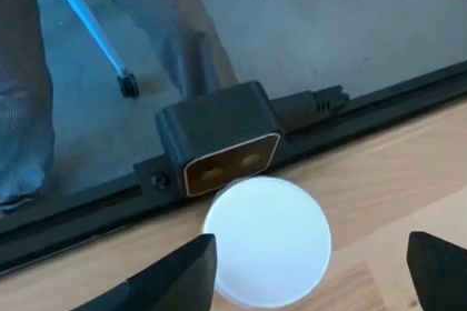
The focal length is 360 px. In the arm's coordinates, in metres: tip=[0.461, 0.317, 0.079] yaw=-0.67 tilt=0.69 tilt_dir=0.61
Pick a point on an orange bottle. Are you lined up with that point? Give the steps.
Orange bottle: pixel (266, 240)
Where the gripper would land if lowered straight down: (300, 259)
Gap right in the image ≈ -0.011 m
Gap up in the image ≈ 0.006 m
Image right, in the arm's axes = (cos(yaw), sin(yaw)) = (cos(-0.67), sin(-0.67)) = (0.784, -0.621)
Image up, in the arm's axes = (-sin(yaw), cos(yaw)) = (0.621, 0.784)
Move = gap right × image right + gap up × image up = -0.011 × (0.784, -0.621) + 0.006 × (0.621, 0.784) = (-0.005, 0.012) m
Goal = tip + move = (0.461, 0.317) + (-0.005, 0.012) = (0.456, 0.329) m
Length of the move = √((-0.005)² + 0.012²) = 0.013 m
Lined up (within 0.02 m)? 0.013 < 0.02, so yes
